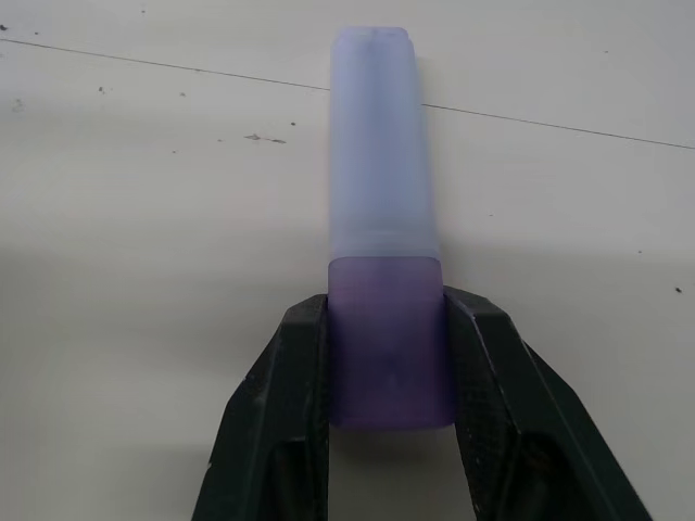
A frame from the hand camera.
What is the true 3D distance from the spot at pixel column 522, row 415 to the short lilac marker at column 380, row 152? In millimetres, please. Just the number. -> 66
Give me the range from the camera to the spot at pixel column 237, row 310. In millimetres, please. Just the number. -> 103
Seen from the camera, which is farther off, the spot at pixel column 542, row 244 or the spot at pixel column 522, row 415? -> spot at pixel column 542, row 244
For this image, determine the depth of the spot at pixel column 462, row 122. In millimetres, please. Just the number. -> 132
The spot at pixel column 426, row 432 is how far from the spot at pixel column 542, row 244? In millimetres, please. Just the number. -> 59
If I'm looking through this camera, how far away is the short lilac marker at column 380, row 152? In millimetres, please. Just the number. -> 102
Determine whether the spot at pixel column 367, row 211 or the spot at pixel column 514, row 358 is closer to the camera. -> spot at pixel column 514, row 358
